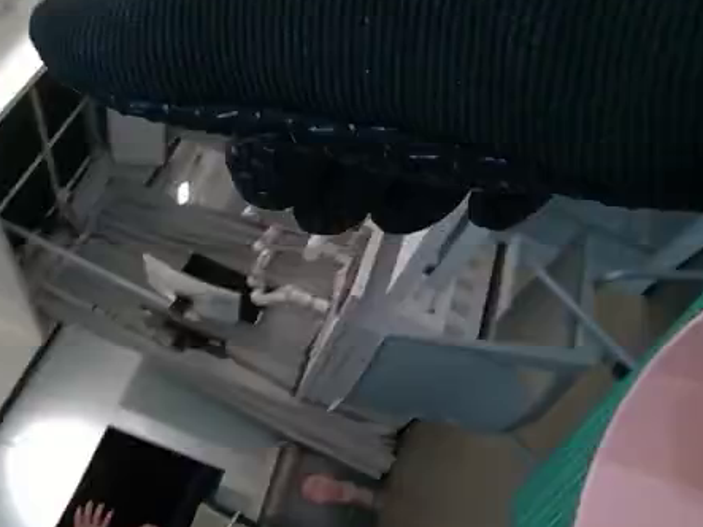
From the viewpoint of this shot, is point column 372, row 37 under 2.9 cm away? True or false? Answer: False.
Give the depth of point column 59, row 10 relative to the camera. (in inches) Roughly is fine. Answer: I'd estimate 3 in.
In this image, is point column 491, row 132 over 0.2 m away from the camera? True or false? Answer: False.
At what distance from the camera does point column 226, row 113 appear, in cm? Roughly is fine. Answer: Roughly 8 cm from the viewpoint.
